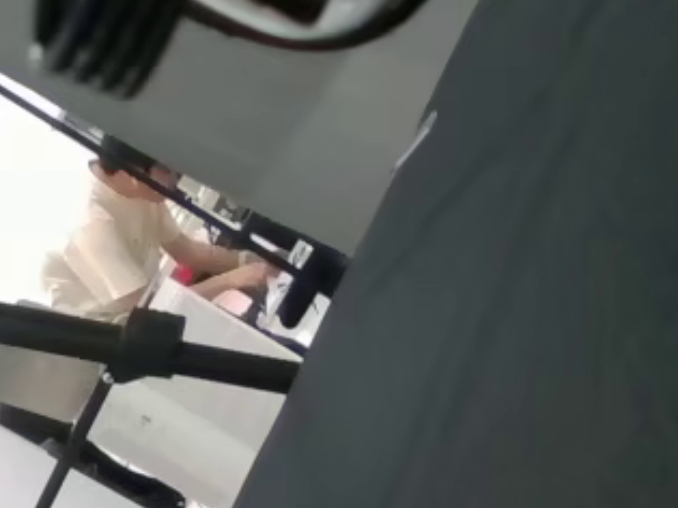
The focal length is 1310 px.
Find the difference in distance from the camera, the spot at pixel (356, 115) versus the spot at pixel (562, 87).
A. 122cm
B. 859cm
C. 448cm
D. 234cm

A

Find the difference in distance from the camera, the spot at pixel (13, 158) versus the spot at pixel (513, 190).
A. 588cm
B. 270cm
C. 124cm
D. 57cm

A

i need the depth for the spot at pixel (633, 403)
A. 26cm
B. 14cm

A

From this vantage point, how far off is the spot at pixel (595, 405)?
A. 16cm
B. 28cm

B

